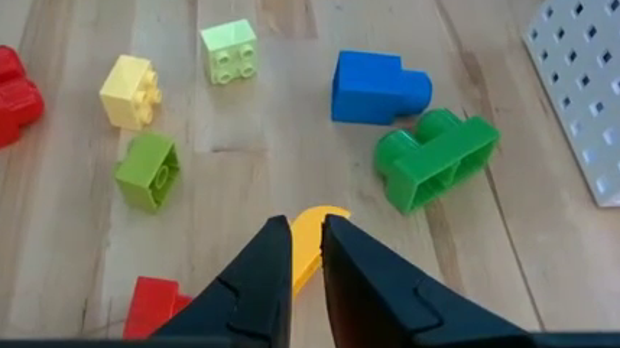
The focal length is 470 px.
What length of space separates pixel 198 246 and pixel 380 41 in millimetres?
197

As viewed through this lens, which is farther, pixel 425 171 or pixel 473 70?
pixel 473 70

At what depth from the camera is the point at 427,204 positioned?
27.9cm

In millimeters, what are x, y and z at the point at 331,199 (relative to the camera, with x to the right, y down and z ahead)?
(12, 15, 275)

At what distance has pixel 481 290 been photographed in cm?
25.6

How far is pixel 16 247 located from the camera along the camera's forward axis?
9.46 inches

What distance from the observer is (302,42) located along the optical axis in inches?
13.22

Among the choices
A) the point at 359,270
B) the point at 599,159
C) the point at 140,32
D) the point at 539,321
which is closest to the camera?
the point at 359,270

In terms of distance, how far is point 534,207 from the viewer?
0.935ft

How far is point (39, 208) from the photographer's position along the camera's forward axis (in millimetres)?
252

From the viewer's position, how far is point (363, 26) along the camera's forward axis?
350 mm

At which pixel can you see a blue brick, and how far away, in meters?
(377, 87), 0.280 meters

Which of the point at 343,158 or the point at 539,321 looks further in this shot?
the point at 343,158

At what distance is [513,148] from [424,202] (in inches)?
3.07

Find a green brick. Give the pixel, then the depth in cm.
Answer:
(435,155), 25.8 cm

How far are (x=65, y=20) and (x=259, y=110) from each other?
0.163 meters

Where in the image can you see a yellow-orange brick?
[310, 238]

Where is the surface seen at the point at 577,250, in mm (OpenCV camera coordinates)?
(148, 42, 274)

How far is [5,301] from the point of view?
0.742 feet

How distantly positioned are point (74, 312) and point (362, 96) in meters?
0.196
